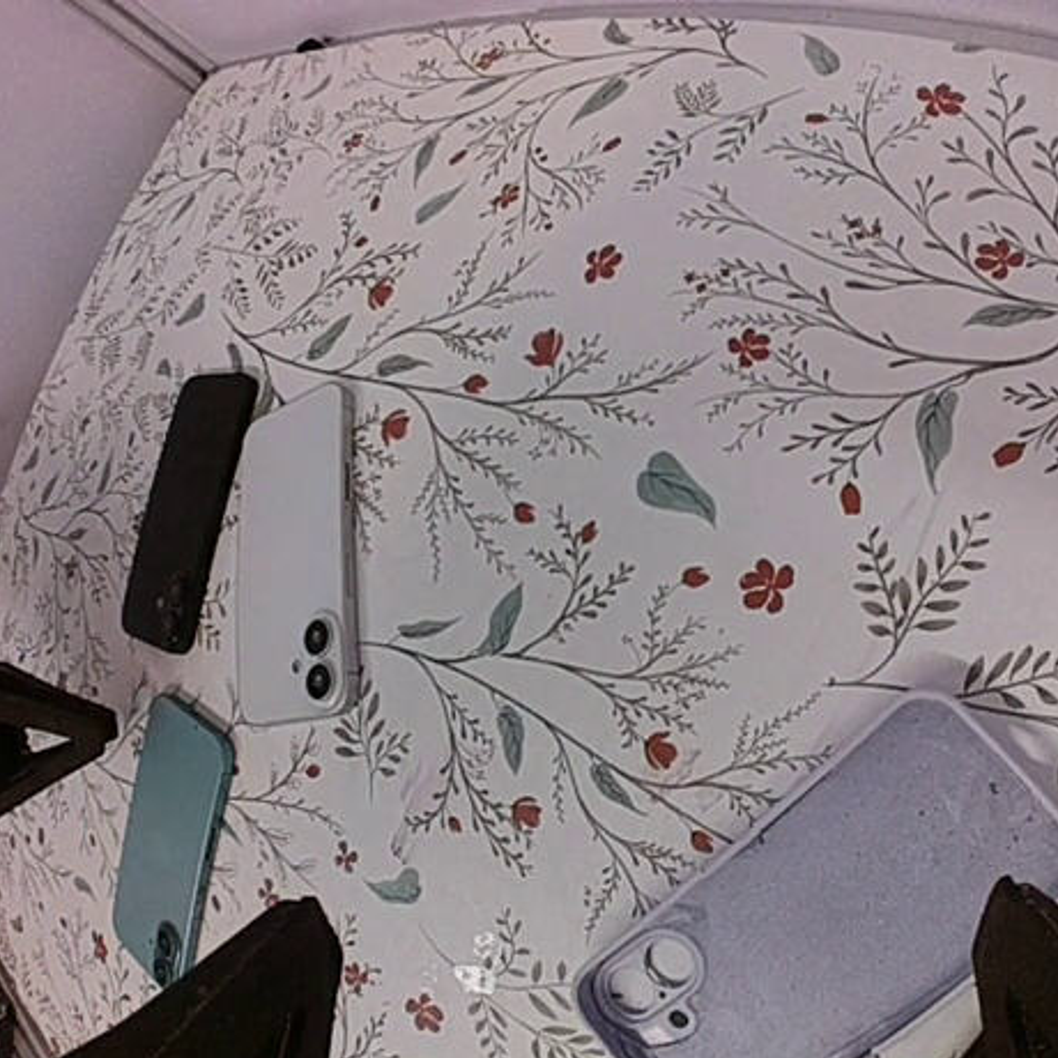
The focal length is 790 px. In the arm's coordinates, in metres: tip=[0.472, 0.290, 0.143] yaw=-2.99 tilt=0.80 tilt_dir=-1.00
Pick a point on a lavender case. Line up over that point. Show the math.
Lavender case: at (826, 932)
Spot straight below the gripper: (829, 840)
Gap right in the image ~ -0.002 m
Gap up in the image ~ -0.028 m
Image right, in the arm's axes = (cos(yaw), sin(yaw)) = (cos(-2.99), sin(-2.99)) = (-0.989, -0.151)
Image up, in the arm's axes = (-sin(yaw), cos(yaw)) = (0.151, -0.989)
Move = gap right * image right + gap up * image up = -0.002 * (-0.989, -0.151) + (-0.028) * (0.151, -0.989) = (-0.002, 0.028) m
Target = tip + move = (0.472, 0.290) + (-0.002, 0.028) = (0.470, 0.318) m
Length of the move = sqrt((-0.002)**2 + 0.028**2) = 0.028 m
Lined up already (within 0.02 m)? 0.028 >= 0.02, so no
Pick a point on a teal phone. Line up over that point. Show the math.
Teal phone: at (182, 787)
Spot straight below the gripper: (829, 840)
Gap right in the image ~ -0.295 m
Gap up in the image ~ 0.007 m
Image right, in the arm's axes = (cos(yaw), sin(yaw)) = (cos(-2.99), sin(-2.99)) = (-0.989, -0.151)
Image up, in the arm's axes = (-sin(yaw), cos(yaw)) = (0.151, -0.989)
Move = gap right * image right + gap up * image up = -0.295 * (-0.989, -0.151) + 0.007 * (0.151, -0.989) = (0.293, 0.038) m
Target = tip + move = (0.472, 0.290) + (0.293, 0.038) = (0.765, 0.328) m
Length of the move = sqrt(0.293**2 + 0.038**2) = 0.295 m
Lined up already (within 0.02 m)? 0.295 >= 0.02, so no
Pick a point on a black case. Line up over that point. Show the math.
Black case: at (175, 530)
Spot straight below the gripper: (829, 840)
Gap right in the image ~ -0.312 m
Gap up in the image ~ 0.136 m
Image right, in the arm's axes = (cos(yaw), sin(yaw)) = (cos(-2.99), sin(-2.99)) = (-0.989, -0.151)
Image up, in the arm's axes = (-sin(yaw), cos(yaw)) = (0.151, -0.989)
Move = gap right * image right + gap up * image up = -0.312 * (-0.989, -0.151) + 0.136 * (0.151, -0.989) = (0.329, -0.087) m
Target = tip + move = (0.472, 0.290) + (0.329, -0.087) = (0.801, 0.203) m
Length of the move = sqrt(0.329**2 + (-0.087)**2) = 0.340 m
Lined up already (within 0.02 m)? 0.340 >= 0.02, so no
